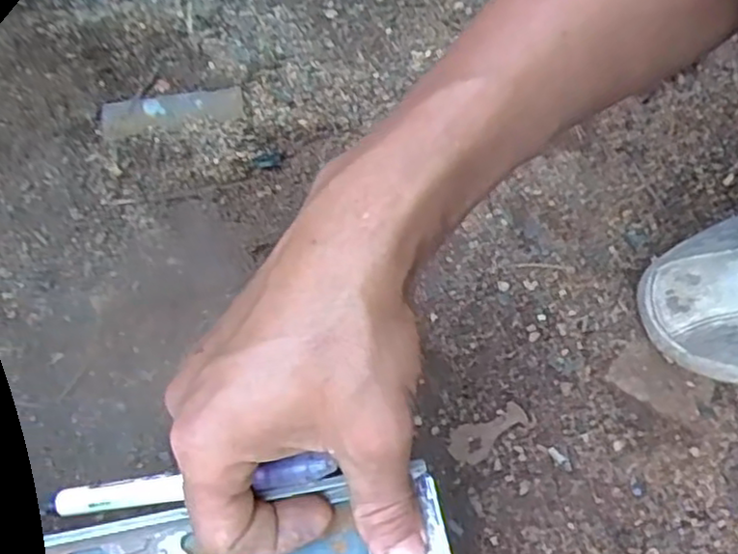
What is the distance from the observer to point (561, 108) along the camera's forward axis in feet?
0.850

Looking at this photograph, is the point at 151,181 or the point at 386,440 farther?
the point at 151,181

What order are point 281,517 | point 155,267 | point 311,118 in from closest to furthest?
point 281,517 → point 155,267 → point 311,118

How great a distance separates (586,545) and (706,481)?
0.251 feet

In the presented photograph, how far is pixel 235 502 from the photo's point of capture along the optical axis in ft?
0.782

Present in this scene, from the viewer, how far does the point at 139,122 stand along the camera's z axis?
50.4 cm

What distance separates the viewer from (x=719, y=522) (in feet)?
1.189

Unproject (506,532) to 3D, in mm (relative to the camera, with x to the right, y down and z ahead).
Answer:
(69, 128, 359)

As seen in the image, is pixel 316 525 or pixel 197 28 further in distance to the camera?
pixel 197 28

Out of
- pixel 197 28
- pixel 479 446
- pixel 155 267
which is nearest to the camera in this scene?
pixel 479 446

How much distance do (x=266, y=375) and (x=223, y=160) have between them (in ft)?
0.928

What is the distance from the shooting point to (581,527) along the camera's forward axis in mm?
360

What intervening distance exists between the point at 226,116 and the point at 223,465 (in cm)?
33.0

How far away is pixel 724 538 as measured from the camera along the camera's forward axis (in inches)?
14.08

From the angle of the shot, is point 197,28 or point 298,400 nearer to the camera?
point 298,400

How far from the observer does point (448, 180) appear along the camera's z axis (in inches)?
9.45

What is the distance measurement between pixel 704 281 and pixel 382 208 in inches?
9.20

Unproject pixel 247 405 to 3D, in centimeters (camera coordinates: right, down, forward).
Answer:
(-3.9, 4.1, 22.6)

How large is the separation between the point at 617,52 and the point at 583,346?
7.77 inches

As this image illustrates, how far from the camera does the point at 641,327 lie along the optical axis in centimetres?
41.4

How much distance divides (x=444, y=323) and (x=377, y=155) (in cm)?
19.5

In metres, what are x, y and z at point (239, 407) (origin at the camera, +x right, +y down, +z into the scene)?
(-0.041, 0.041, 0.226)

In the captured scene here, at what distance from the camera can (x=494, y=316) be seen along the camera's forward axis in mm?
424
